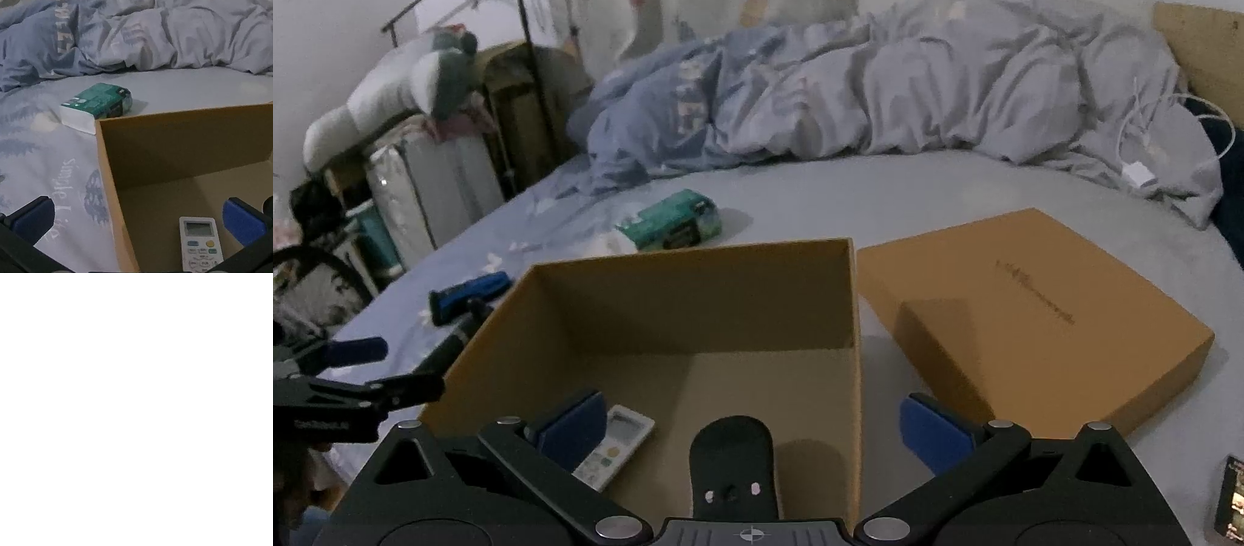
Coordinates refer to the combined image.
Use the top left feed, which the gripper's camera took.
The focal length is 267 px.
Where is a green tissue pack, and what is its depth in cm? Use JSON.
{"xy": [96, 106], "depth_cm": 50.4}
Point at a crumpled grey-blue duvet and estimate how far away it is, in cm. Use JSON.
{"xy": [151, 33], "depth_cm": 85.9}
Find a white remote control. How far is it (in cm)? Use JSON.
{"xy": [200, 242], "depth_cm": 27.2}
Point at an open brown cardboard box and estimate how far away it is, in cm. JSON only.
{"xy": [190, 143], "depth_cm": 34.7}
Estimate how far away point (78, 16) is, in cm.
90.4
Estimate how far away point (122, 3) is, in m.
1.121
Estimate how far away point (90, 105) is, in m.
0.507
